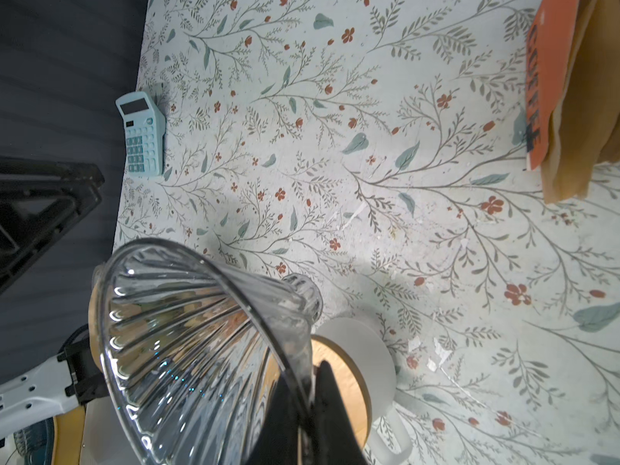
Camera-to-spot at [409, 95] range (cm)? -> The depth is 27.5 cm.
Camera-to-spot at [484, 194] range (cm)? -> The depth is 24.2 cm.
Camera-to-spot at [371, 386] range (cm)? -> The depth is 22.9 cm.
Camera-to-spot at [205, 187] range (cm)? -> The depth is 44.8 cm.
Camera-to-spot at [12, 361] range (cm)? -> The depth is 55.3 cm.
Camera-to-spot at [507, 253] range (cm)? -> The depth is 23.4 cm.
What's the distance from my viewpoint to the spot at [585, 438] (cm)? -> The depth is 20.9 cm.
